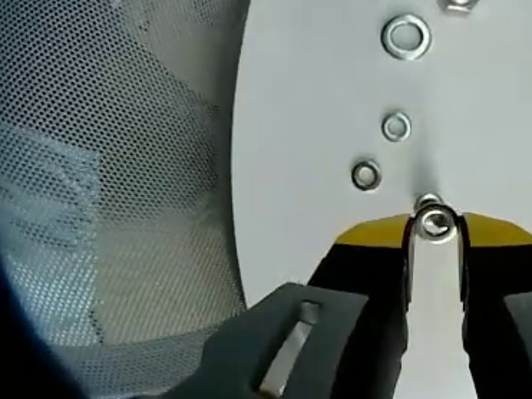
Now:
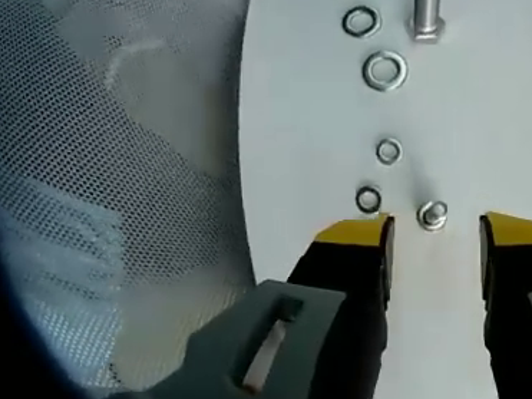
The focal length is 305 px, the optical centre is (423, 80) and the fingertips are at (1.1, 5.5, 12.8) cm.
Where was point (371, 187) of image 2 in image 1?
[370, 163]
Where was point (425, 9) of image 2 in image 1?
out of view
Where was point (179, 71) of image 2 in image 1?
[184, 5]
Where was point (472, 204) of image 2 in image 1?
[473, 199]
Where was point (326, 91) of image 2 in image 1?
[338, 48]
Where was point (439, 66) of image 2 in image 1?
[465, 44]
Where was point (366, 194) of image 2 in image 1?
[363, 170]
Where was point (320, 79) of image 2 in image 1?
[334, 35]
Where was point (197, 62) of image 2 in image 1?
out of view
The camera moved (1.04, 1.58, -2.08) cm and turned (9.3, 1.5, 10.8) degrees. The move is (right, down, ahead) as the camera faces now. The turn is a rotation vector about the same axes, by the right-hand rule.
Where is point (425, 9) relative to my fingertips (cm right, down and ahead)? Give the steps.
Match in image 1: out of view, so can't triangulate
Depth by eye ≈ 22.9 cm
Right of the camera ≈ 0.2 cm
Down from the camera ≈ -5.5 cm
Offset = (right, down, depth) - fingertips = (0.2, -5.5, 22.9) - (1.1, 5.5, 12.8) = (-0.9, -11.0, 10.1) cm
Would the fingertips close on that exact spot? no
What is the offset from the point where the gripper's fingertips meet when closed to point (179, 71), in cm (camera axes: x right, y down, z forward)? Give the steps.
Match in image 1: (184, 5)
Lens distortion: too large to triangulate
Depth by eye ≈ 20.7 cm
Right of the camera ≈ -21.7 cm
Down from the camera ≈ -0.9 cm
Offset = (right, down, depth) - fingertips = (-21.7, -0.9, 20.7) - (1.1, 5.5, 12.8) = (-22.8, -6.4, 7.9) cm
Would the fingertips close on that exact spot? no
